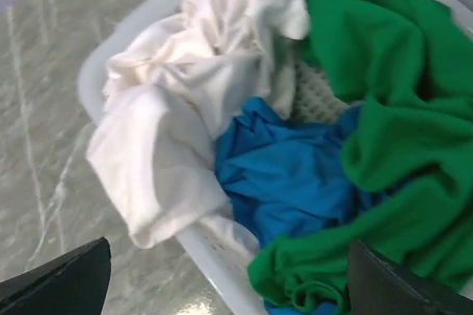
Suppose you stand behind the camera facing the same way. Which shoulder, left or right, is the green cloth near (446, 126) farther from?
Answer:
Left
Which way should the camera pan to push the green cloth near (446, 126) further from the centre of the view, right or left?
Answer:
Left
